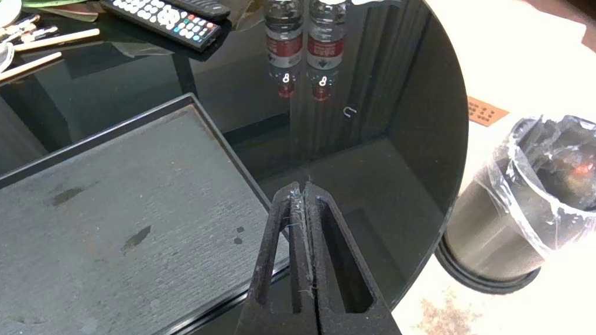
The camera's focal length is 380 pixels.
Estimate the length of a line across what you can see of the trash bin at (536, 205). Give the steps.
Real span ≈ 17.4 cm
Edge pixels: (496, 149), (564, 244)
Span in pixels = √((564 − 496)² + (244 − 149)²) = 117 px
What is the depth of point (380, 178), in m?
0.415
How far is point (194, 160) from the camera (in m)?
0.424
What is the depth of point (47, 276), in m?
0.362
